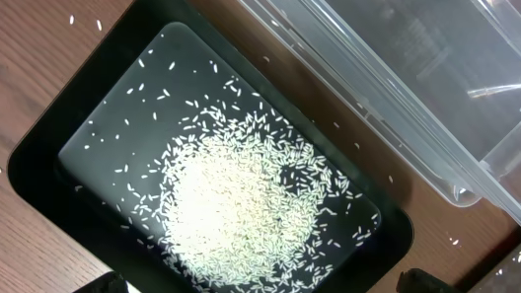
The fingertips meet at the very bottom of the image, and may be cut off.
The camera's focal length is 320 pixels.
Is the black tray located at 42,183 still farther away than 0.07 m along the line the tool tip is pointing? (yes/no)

yes

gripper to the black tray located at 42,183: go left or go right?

left

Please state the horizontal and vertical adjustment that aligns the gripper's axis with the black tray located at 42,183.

left: 0.177 m / down: 0.048 m

